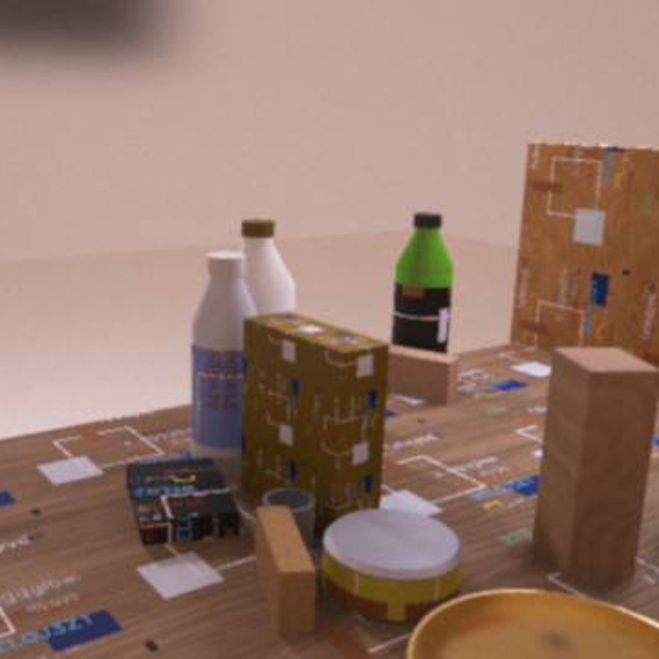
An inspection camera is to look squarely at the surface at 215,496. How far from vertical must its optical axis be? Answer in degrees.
0°.
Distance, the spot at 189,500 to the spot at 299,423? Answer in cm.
9.4 centimetres.
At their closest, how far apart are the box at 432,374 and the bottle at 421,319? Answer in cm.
1.3 centimetres.
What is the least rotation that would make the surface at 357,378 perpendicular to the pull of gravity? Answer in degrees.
90°.
